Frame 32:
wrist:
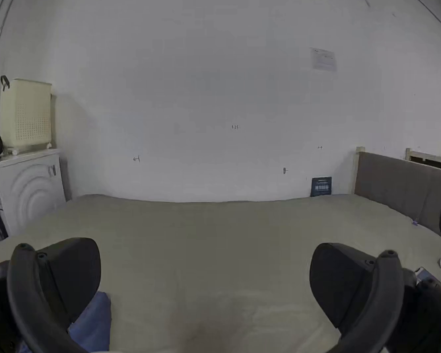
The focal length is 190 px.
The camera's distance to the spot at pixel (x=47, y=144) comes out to ninety-seven centimetres.
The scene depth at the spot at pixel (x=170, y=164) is one hundred seventeen centimetres.
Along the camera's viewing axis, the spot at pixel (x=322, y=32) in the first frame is ninety-eight centimetres out.
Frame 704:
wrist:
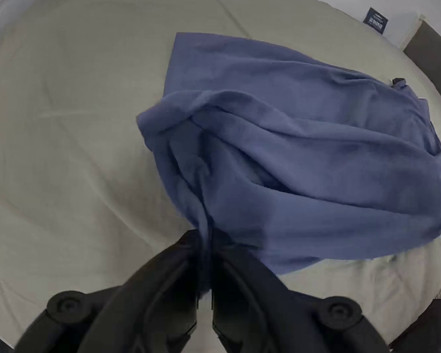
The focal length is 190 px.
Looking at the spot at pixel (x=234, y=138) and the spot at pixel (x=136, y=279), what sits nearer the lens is the spot at pixel (x=136, y=279).
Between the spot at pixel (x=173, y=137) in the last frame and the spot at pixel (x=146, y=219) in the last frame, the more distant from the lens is the spot at pixel (x=173, y=137) in the last frame.
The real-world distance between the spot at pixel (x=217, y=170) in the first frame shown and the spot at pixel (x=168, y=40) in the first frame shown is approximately ninety-two centimetres.
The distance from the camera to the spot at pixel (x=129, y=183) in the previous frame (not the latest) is one hundred eighteen centimetres.
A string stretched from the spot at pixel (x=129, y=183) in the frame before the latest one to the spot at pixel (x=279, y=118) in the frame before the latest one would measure one hundred nine centimetres.
